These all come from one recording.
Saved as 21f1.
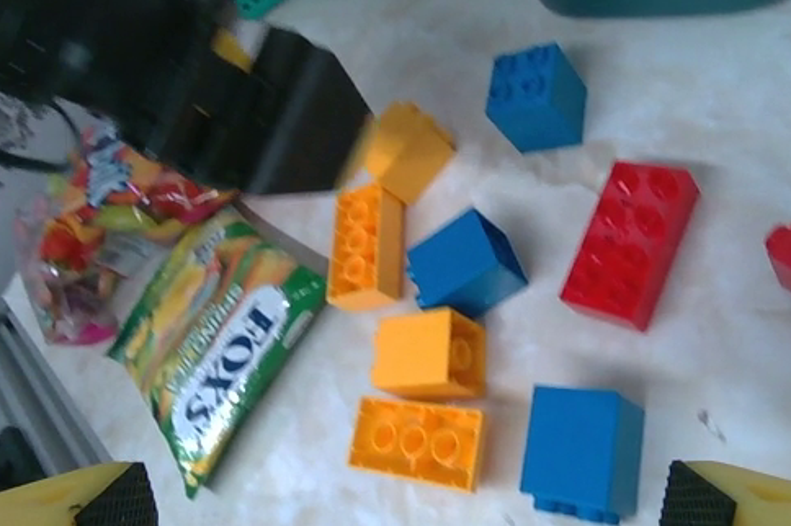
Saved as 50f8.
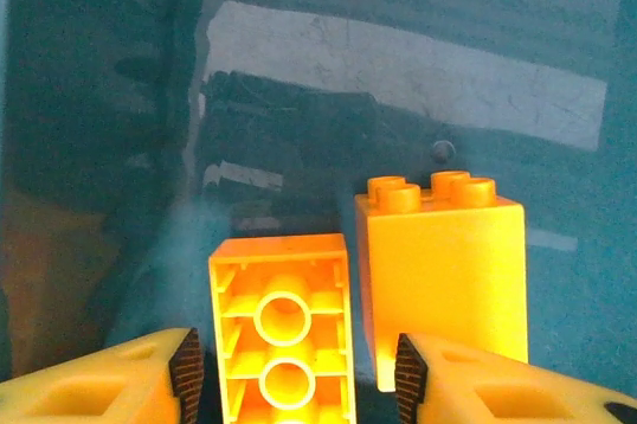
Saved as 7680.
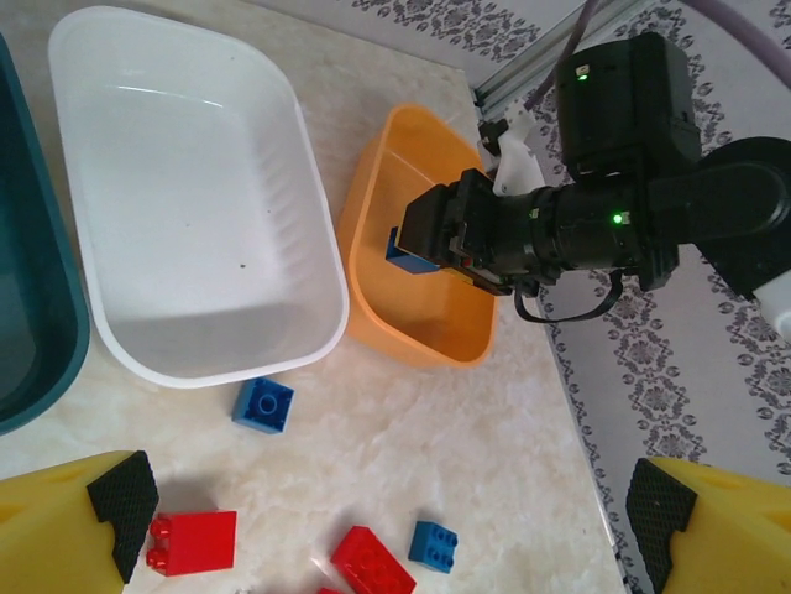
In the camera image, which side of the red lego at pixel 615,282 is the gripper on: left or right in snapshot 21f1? Left.
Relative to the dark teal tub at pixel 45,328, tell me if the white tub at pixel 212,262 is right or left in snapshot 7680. Right.
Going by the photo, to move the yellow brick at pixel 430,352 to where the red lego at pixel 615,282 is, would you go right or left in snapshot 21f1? Right.
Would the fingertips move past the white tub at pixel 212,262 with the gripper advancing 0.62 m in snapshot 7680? Yes.
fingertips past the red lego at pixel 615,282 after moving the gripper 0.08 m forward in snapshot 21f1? No.
